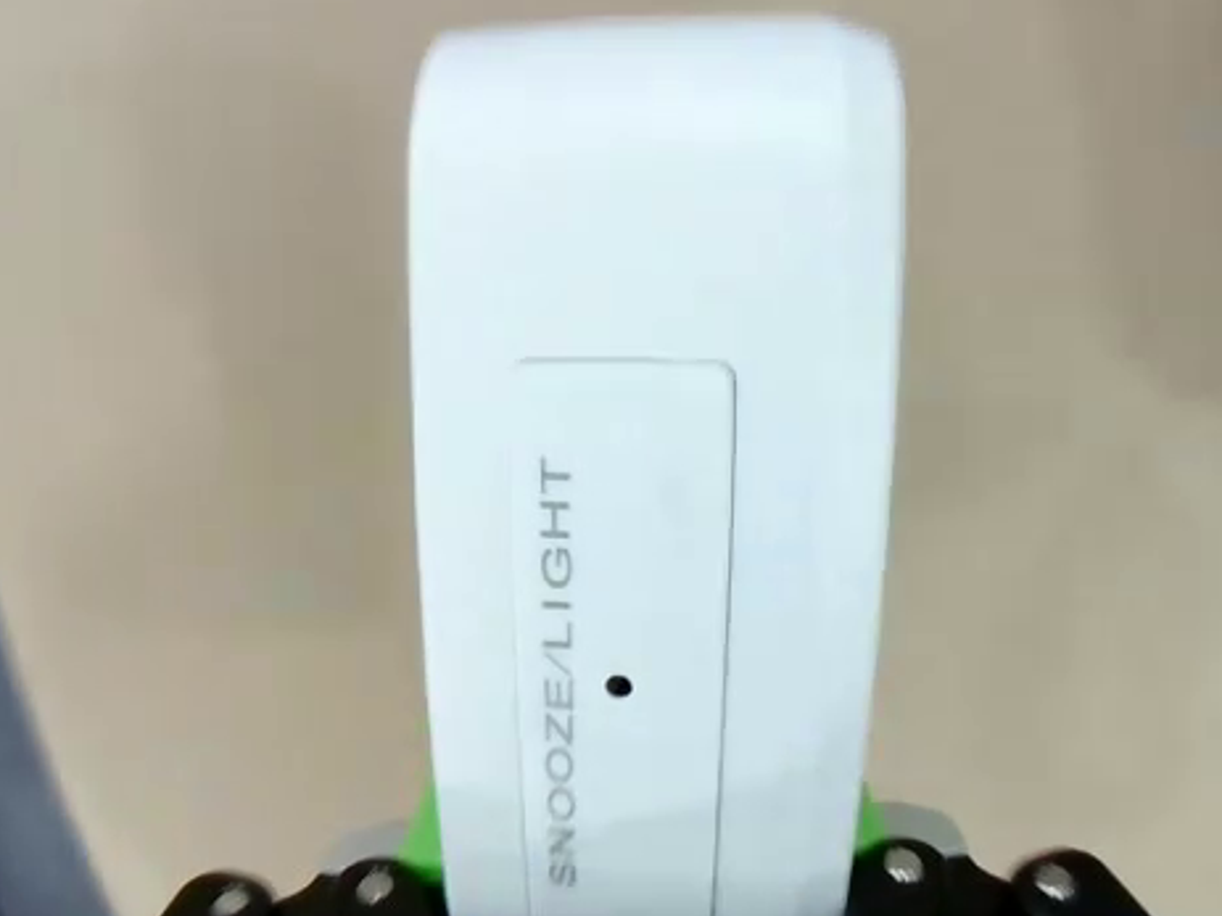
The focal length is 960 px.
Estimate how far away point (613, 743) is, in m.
0.10
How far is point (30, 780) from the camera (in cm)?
112.1
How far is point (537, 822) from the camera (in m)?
0.10
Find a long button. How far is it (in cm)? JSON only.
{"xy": [626, 645], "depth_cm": 9.4}
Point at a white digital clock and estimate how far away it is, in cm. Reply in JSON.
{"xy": [655, 196], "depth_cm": 8.3}
